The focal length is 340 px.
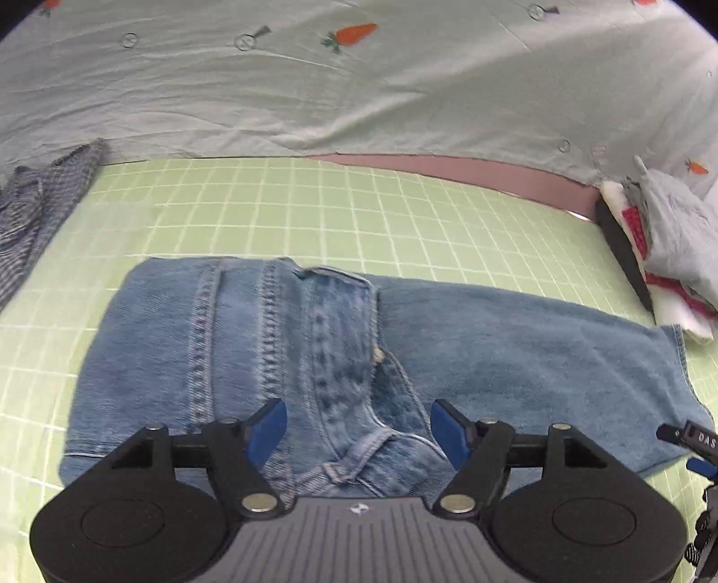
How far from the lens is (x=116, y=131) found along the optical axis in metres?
0.355

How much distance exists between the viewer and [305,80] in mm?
362

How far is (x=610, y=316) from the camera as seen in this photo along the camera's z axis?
14.57 inches

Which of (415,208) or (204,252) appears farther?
(415,208)

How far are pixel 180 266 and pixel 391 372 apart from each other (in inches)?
6.69

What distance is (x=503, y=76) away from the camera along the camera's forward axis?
1.204 ft

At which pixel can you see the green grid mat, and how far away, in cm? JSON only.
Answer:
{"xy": [359, 210], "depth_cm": 38.9}

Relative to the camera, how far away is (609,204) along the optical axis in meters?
0.513

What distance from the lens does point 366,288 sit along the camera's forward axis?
205 millimetres

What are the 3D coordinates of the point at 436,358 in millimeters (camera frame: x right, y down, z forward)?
(63, 25, 268)

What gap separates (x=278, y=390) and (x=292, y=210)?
0.249m

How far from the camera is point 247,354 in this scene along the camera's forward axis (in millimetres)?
187

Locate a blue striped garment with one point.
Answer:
(40, 210)

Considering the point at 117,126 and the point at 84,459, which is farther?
the point at 117,126

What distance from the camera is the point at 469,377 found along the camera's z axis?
0.264 metres

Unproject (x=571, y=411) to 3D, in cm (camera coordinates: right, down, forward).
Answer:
(20.0, 7.9, 26.4)

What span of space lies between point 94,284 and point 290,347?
22.9cm

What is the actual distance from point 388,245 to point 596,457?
1.034ft

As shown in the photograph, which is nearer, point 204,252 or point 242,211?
point 204,252
